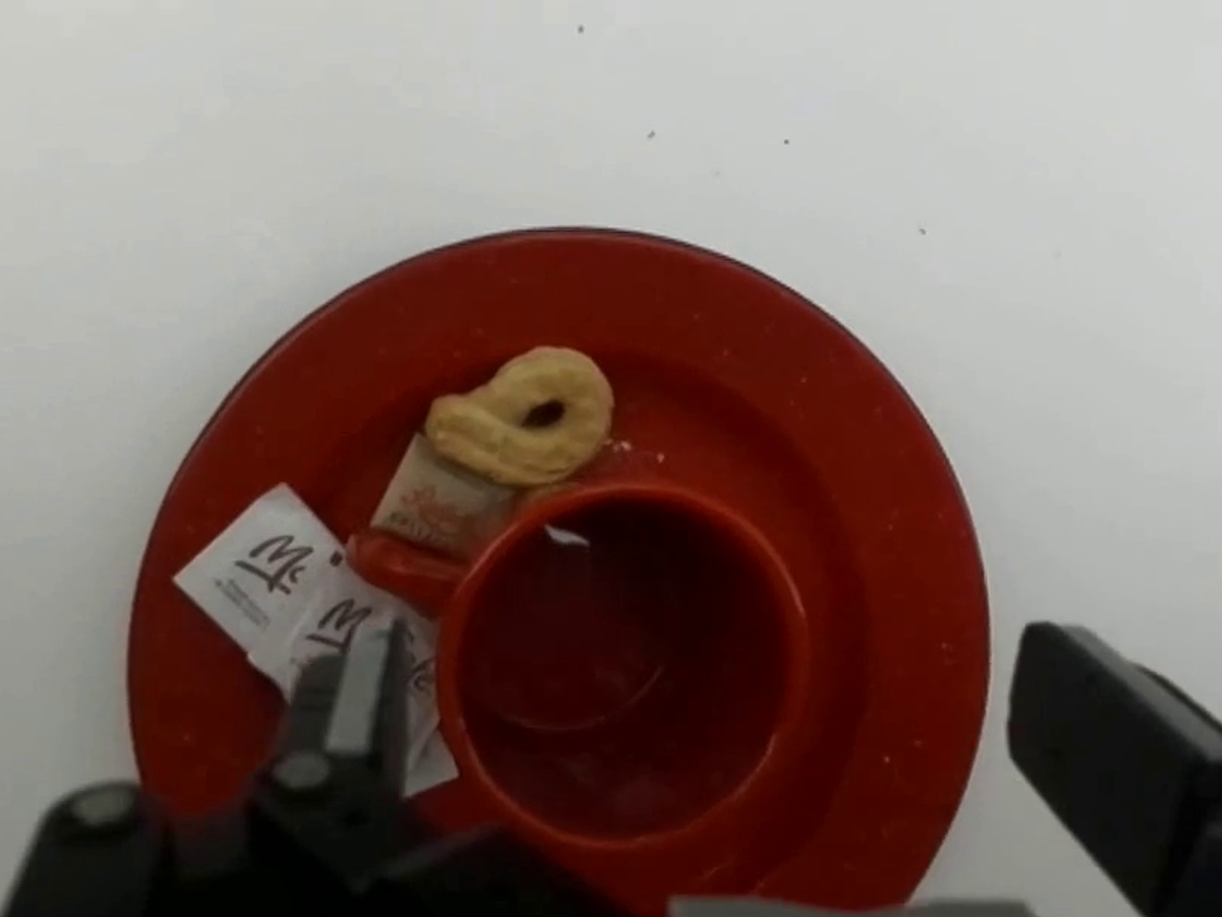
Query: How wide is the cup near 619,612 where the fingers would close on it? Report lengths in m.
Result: Roughly 0.094 m.
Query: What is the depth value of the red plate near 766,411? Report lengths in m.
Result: Somewhere near 0.329 m.
